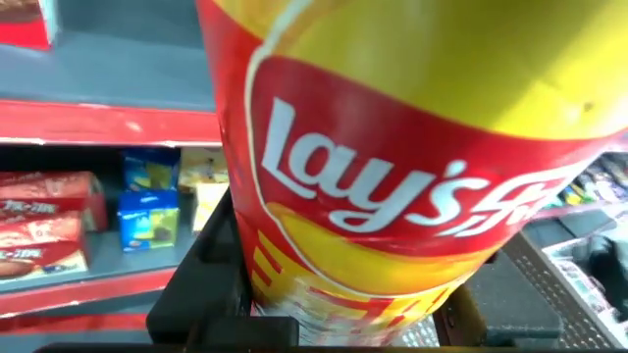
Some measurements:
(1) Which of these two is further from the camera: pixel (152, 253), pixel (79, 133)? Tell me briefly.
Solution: Ranking pixel (152, 253) and pixel (79, 133) by depth, the farther comes out as pixel (152, 253).
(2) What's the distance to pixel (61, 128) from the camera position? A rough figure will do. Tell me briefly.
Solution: Pixel (61, 128) sits 12 in from the camera.
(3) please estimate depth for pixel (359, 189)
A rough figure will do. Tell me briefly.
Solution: From the lens, pixel (359, 189) is about 2 in away.
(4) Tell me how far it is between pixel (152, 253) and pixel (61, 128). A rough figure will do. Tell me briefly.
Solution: Pixel (61, 128) lies at a distance from pixel (152, 253) of about 15 in.
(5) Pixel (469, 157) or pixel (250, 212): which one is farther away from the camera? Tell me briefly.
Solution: Between pixel (469, 157) and pixel (250, 212), the one lying at greater depth is pixel (250, 212).
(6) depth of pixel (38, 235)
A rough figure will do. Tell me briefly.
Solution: The z-distance from the camera to pixel (38, 235) is 19 in.
